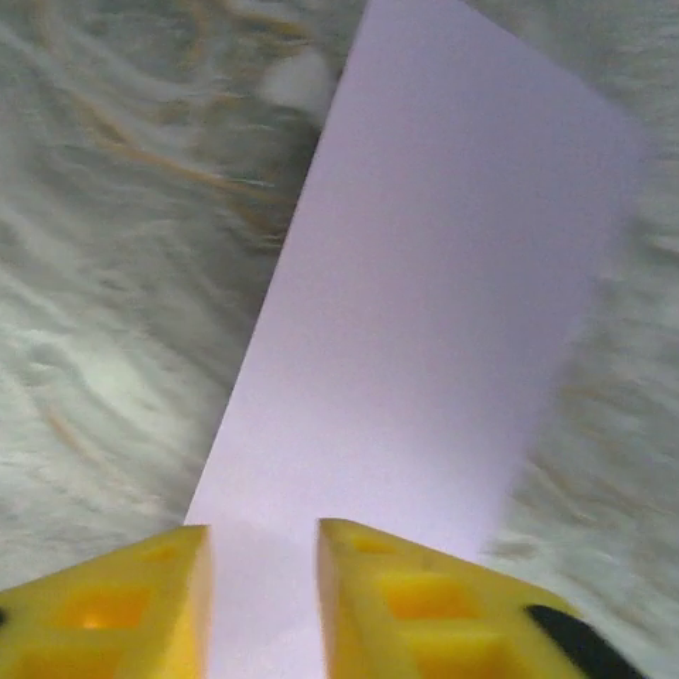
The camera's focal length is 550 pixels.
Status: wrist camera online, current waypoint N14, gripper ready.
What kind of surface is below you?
It is a grey-green and white marbled surface with some tan veins.

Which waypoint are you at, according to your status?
My status says I am at waypoint N14.

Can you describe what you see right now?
I see a flat, pale lilac, paper-like sheet on a marbled surface, with my two yellow gripper fingers at the bottom of the view.

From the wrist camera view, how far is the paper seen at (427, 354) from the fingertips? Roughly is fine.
About 3in from the paper seen at (427, 354).

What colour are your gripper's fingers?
My gripper's fingers are yellow.

